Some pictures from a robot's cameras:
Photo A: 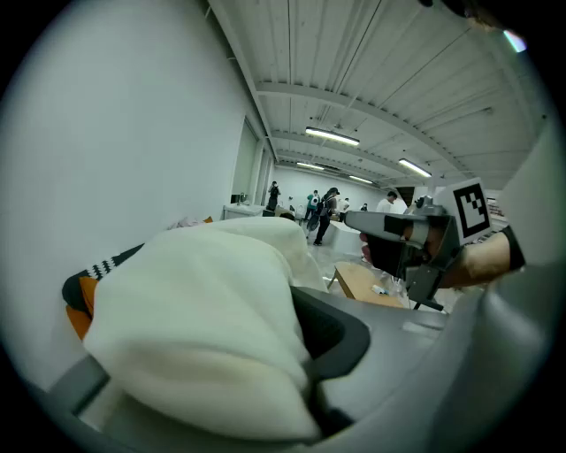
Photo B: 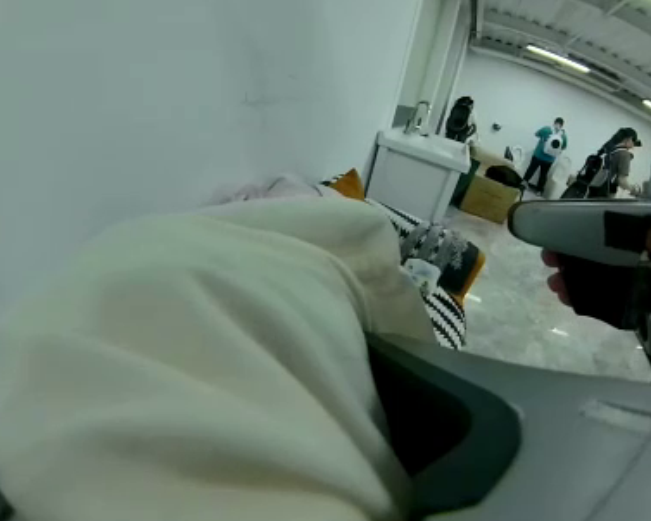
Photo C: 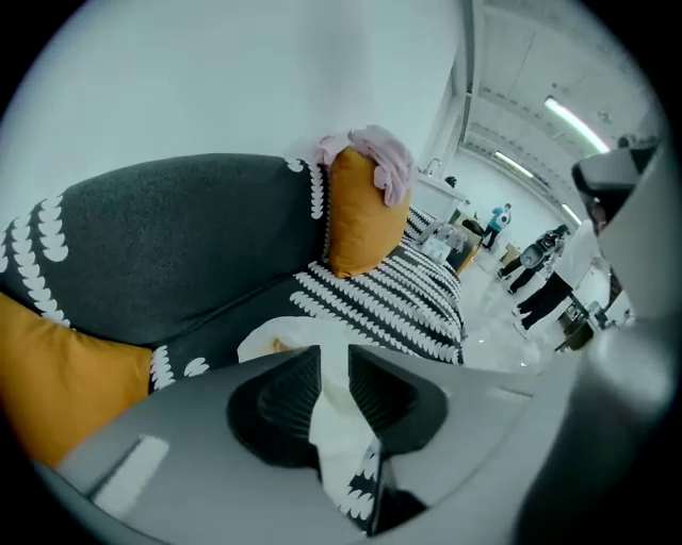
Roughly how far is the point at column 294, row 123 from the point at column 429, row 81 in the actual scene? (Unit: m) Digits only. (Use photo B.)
2.66
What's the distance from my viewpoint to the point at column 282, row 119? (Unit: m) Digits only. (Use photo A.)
2.61
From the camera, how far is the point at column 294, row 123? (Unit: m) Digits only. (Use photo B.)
0.64
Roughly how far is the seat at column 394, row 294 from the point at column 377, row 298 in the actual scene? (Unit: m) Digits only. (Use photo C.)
0.06
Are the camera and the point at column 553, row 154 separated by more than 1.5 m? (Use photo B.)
Yep
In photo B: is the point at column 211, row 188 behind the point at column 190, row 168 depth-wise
Yep
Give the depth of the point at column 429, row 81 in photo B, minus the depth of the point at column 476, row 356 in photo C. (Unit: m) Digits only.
1.49
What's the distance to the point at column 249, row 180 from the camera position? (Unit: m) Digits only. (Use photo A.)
3.58
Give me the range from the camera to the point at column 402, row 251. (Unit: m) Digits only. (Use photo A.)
0.15
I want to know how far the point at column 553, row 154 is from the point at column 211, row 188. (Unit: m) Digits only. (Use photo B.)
6.04
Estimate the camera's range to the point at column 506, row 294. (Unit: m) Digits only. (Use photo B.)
1.63
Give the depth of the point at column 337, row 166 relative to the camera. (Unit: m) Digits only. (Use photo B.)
0.99
